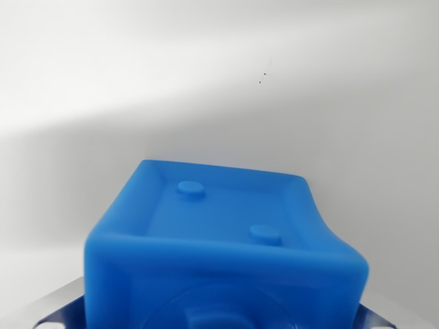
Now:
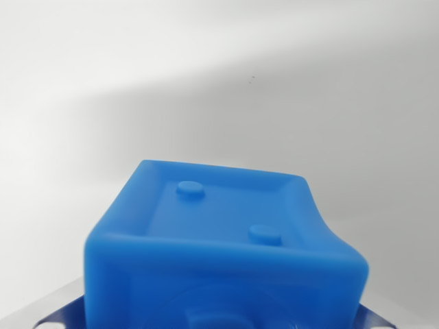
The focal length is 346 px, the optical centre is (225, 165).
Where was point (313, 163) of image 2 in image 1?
[347, 199]
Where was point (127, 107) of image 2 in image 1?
[85, 122]
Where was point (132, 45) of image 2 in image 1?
[88, 34]
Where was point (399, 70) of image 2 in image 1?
out of view
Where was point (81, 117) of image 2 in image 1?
[21, 137]
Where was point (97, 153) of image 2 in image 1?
[44, 186]
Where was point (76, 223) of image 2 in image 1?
[21, 279]
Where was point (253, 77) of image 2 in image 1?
[264, 79]
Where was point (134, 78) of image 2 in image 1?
[93, 81]
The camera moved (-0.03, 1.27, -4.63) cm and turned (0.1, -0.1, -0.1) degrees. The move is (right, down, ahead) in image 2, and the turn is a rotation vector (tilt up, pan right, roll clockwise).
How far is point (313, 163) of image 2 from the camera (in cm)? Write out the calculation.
In image 1: (347, 199)
Lens distortion: small
Corrected for the turn = (347, 199) rotated by (-0.1, 0.1, 0.1) degrees = (348, 200)
Parallax in y = 200 - 163 = 37 px
Pixels from centre = 200 - 165 = 35 px
Depth = (focal length · move down - pixels from centre · move ahead) / parallax = (346 · 1.27 - 35 · (-4.63)) / 37 = (439.42 - (-162.05)) / 37 = 601.47 / 37 = 16.3 cm
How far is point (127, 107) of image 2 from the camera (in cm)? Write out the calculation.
In image 1: (85, 122)
Lens distortion: small
Corrected for the turn = (85, 122) rotated by (-0.1, 0.1, 0.1) degrees = (86, 122)
Parallax in x = 86 - 127 = -41 px
Pixels from centre = 86 - 225 = -139 px
Depth = (focal length · move right - pixels from centre · move ahead) / parallax = (346 · (-0.03) - (-139) · (-4.63)) / (-41) = (-10.38 - 643.57) / (-41) = -653.95 / (-41) = 16.0 cm
